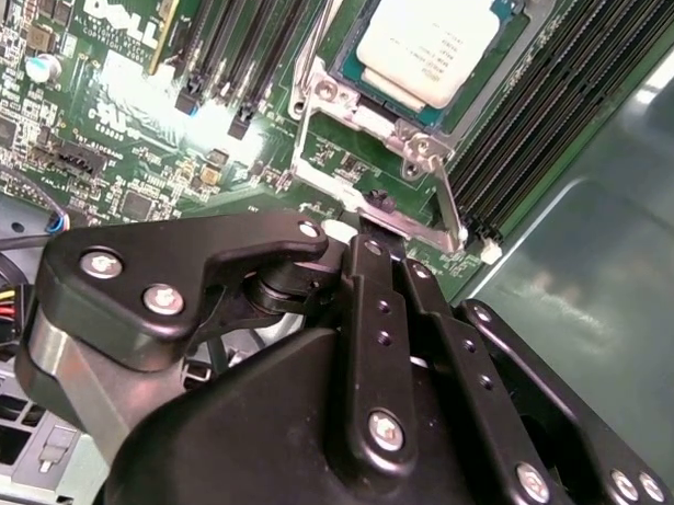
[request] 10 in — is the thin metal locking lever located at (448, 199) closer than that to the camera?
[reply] yep
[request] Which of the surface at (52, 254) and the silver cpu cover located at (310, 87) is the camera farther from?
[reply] the silver cpu cover located at (310, 87)
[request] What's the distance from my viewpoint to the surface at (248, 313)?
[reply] 4 in
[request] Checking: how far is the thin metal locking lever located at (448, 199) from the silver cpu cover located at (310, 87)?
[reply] 3 in
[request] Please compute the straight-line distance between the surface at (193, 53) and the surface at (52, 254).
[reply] 5 in
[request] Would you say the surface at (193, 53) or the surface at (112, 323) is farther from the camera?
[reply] the surface at (193, 53)
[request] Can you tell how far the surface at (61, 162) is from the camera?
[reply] 7 in
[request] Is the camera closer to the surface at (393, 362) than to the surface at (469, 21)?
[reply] yep
